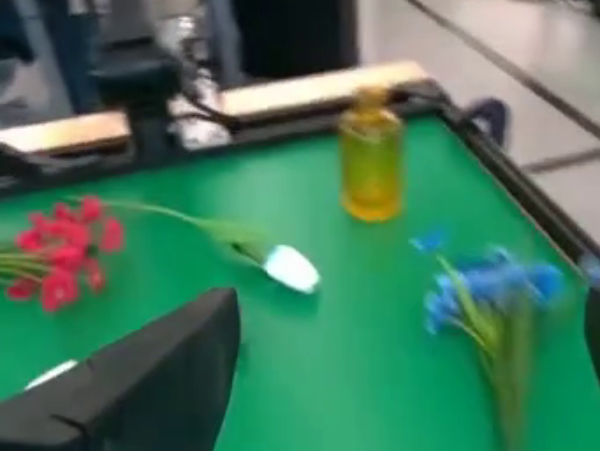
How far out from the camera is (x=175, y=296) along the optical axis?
528mm

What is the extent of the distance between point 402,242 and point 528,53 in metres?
2.717

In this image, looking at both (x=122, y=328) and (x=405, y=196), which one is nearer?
(x=122, y=328)

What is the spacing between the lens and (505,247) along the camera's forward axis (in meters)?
0.531

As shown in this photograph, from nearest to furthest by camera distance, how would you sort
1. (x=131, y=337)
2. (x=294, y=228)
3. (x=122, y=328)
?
1. (x=131, y=337)
2. (x=122, y=328)
3. (x=294, y=228)

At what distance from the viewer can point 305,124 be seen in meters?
0.733

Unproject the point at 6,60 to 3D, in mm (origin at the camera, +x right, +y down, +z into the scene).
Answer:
(-1032, -582, 2097)

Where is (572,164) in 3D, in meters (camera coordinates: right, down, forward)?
(1.018, -0.227, 2.045)

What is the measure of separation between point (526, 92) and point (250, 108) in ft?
6.961

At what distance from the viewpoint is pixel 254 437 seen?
1.329 feet

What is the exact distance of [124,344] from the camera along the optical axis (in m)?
0.083

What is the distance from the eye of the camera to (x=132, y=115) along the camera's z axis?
0.671 m

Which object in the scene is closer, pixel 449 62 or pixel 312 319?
pixel 312 319

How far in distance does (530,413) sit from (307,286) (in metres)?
0.207

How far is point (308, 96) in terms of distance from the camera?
2.640ft

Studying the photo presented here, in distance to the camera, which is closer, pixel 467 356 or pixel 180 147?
pixel 467 356

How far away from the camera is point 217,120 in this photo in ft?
2.405

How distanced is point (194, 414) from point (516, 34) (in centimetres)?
343.1

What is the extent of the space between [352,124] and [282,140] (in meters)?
0.194

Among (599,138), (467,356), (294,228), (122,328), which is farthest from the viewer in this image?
(599,138)

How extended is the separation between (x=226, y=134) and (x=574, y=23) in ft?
10.186

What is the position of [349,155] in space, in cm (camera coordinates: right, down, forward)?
(4.9, -6.8, 55.3)

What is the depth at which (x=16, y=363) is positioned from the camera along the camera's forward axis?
48.6cm
